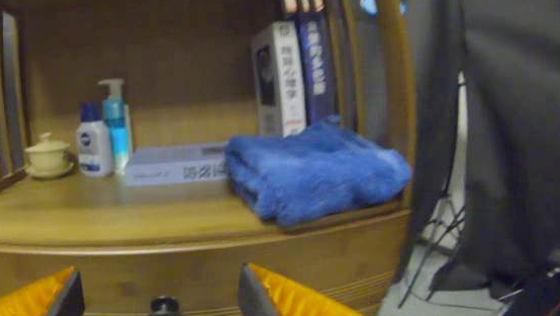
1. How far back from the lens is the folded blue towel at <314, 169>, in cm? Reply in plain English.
The folded blue towel at <314, 169> appears at a camera distance of 31.9 cm.
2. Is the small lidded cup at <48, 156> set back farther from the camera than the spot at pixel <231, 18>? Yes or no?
No
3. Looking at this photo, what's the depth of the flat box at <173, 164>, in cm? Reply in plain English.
The camera is separated from the flat box at <173, 164> by 44.9 cm.
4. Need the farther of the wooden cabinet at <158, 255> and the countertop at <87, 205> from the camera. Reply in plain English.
Between the wooden cabinet at <158, 255> and the countertop at <87, 205>, the object deeper in the scene is the countertop.
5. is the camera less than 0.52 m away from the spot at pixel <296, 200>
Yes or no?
Yes
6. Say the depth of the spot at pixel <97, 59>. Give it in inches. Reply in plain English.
The estimated depth of the spot at pixel <97, 59> from the camera is 20.7 in.
